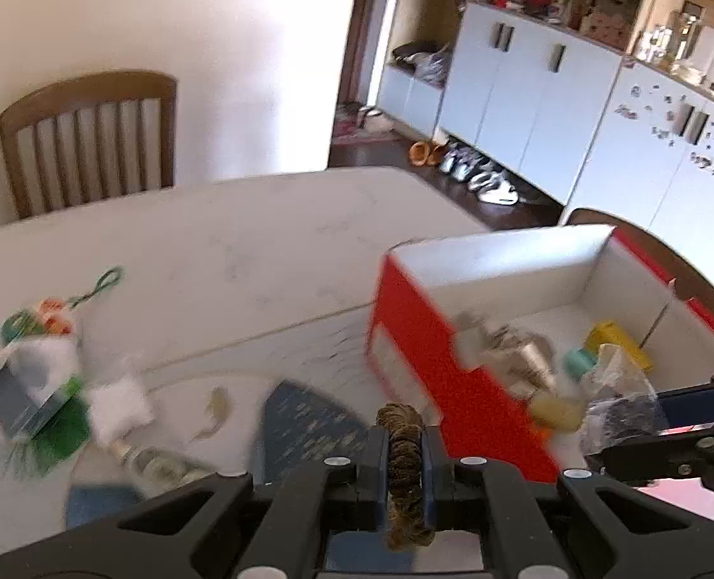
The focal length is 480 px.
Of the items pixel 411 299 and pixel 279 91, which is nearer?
pixel 411 299

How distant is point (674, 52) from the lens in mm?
1583

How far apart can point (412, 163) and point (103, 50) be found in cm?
200.9

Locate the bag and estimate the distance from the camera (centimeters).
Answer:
(623, 409), 17.9 centimeters

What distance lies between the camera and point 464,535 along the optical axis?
11.49 inches

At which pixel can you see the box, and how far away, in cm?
(409,339), 34.3 cm

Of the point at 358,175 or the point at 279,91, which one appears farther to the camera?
the point at 279,91

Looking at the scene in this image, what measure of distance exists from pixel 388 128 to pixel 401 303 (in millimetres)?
2842

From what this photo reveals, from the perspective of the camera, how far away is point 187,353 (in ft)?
1.277

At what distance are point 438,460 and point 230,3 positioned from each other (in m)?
1.271

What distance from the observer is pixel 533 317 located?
0.490 metres

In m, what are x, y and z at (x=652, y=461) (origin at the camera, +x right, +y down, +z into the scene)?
(0.117, 0.068, 0.156)

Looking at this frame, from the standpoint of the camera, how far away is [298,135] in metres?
1.428

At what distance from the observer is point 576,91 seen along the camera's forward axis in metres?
1.894

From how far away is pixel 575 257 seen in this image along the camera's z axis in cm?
46.7

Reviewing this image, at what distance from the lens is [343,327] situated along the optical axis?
442 mm

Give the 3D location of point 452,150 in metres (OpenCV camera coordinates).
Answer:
(0.533, -0.807, 2.645)

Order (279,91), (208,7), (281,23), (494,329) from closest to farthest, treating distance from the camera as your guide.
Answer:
(494,329)
(208,7)
(281,23)
(279,91)

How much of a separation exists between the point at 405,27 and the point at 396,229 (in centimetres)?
284.1

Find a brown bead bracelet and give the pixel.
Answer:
(405,461)
